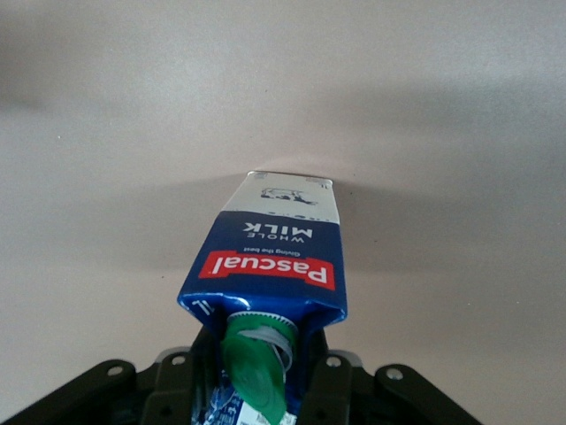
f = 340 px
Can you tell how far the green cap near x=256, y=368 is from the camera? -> 12.3 cm
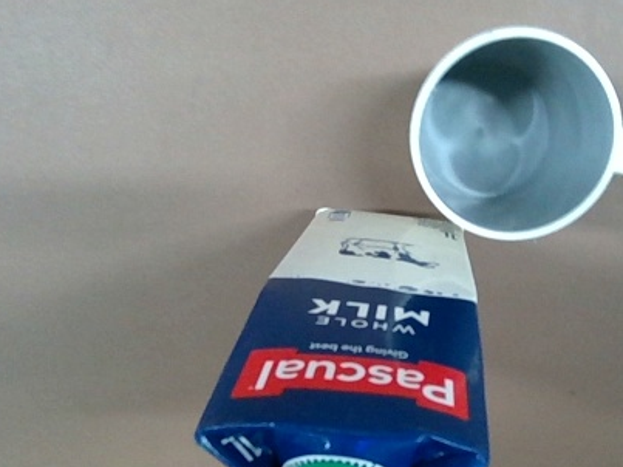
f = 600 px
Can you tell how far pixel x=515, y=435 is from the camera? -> 35.3 cm
